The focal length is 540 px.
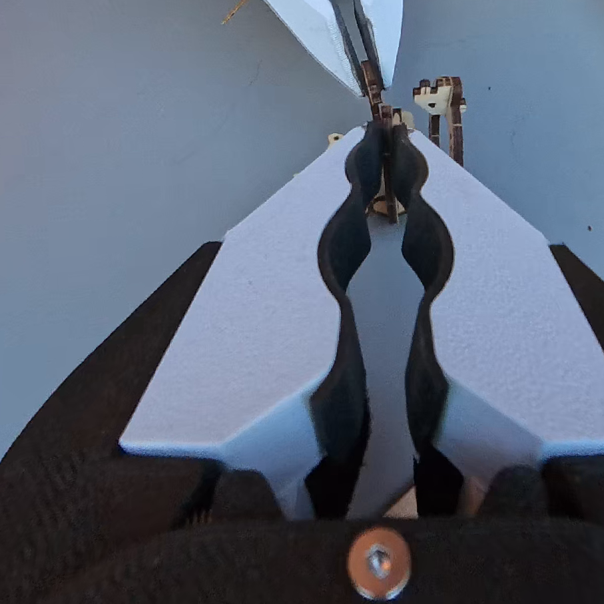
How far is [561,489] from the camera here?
0.204ft

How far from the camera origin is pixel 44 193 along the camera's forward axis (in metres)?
0.201

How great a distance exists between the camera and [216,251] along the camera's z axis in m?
0.099

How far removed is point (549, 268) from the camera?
0.086 m

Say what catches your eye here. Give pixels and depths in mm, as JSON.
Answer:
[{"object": "sub-assembly", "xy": [445, 104], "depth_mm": 143}]

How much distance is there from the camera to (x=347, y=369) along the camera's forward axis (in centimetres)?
7.9

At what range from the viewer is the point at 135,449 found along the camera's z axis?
7.3 centimetres

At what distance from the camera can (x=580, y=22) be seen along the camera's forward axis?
0.205 m

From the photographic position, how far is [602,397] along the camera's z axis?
68 millimetres

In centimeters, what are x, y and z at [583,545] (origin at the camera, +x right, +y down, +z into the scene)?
(2.7, 2.3, 5.4)
